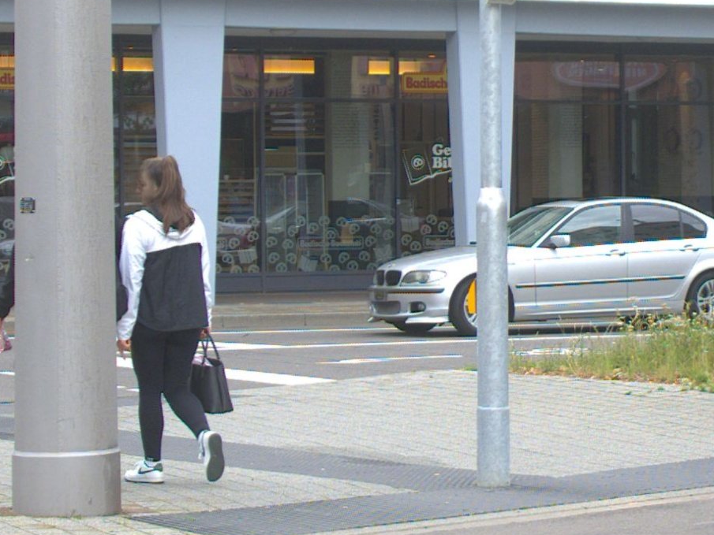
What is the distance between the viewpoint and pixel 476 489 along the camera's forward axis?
1368cm

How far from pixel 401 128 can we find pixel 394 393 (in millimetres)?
24114

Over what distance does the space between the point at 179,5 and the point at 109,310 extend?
66.3ft

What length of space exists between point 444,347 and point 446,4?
9366mm

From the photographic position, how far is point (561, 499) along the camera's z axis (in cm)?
1340

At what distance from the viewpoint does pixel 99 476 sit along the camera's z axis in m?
12.3

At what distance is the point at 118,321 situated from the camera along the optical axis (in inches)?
487

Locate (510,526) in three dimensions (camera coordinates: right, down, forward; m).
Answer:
(0.70, 1.18, 12.35)

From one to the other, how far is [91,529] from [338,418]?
613cm

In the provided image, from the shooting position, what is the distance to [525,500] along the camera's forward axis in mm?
13294

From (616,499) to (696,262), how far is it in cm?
1495

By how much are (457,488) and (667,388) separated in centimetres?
547

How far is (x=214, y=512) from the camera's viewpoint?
12.9m

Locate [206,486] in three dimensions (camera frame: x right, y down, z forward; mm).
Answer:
(-773, 1120, 13909)

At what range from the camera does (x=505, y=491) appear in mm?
13708

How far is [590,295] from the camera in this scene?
2765 centimetres

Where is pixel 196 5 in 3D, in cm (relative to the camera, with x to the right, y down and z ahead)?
(-192, -312, 3235)

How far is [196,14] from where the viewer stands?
3236 cm
